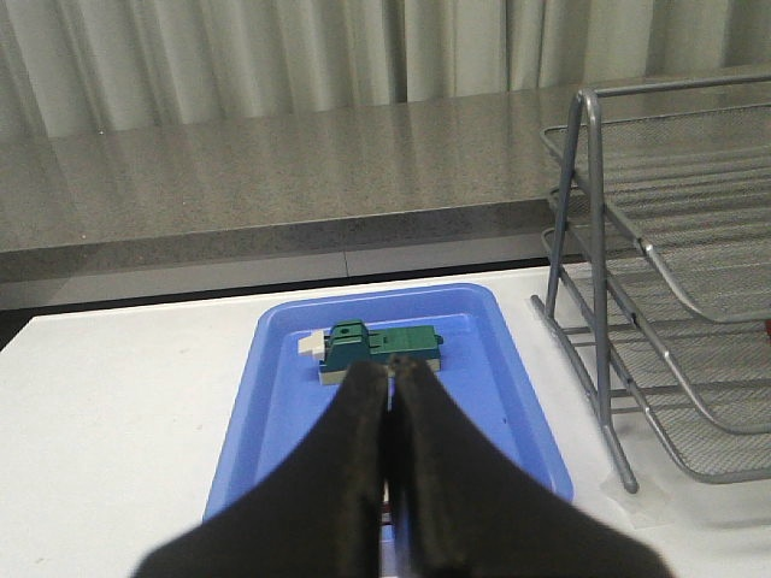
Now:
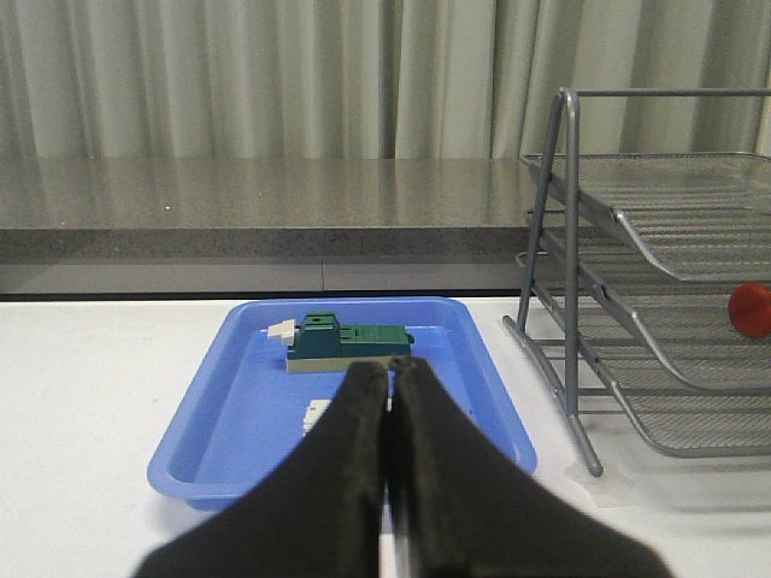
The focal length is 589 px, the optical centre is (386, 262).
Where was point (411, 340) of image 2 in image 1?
[440, 341]
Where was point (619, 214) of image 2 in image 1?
[648, 247]
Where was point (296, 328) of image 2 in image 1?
[326, 339]
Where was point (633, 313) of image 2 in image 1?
[664, 352]
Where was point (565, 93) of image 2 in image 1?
[584, 96]
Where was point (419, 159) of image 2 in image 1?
[434, 100]
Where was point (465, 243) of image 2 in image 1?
[488, 220]
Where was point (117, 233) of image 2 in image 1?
[139, 242]
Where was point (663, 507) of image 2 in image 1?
[698, 523]
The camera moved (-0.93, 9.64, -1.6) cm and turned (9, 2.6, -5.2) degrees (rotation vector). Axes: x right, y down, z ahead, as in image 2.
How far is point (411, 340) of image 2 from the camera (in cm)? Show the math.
Match in image 1: (440, 341)
Lens distortion: small
Without the rotation = (440, 341) rotated by (-9, -2.6, 5.2) degrees = (403, 441)
Disparity in y = 441 − 340 = 101 px
Pixels from centre = 441 − 262 = 179 px
Depth = (focal length × move down − pixels from centre × move ahead) / disparity = (589 × 9.64 − 179 × (-1.6)) / 101 = (5677.96 − (-286.4)) / 101 = 5964.36 / 101 = 59.1 cm
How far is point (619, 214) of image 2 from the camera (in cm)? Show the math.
Match in image 1: (648, 247)
Lens distortion: small
Without the rotation = (648, 247) rotated by (-9, -2.6, 5.2) degrees = (615, 362)
Disparity in y = 362 − 214 = 148 px
Pixels from centre = 362 − 262 = 100 px
Depth = (focal length × move down − pixels from centre × move ahead) / disparity = (589 × 9.64 − 100 × (-1.6)) / 148 = (5677.96 − (-160)) / 148 = 5837.96 / 148 = 39.4 cm
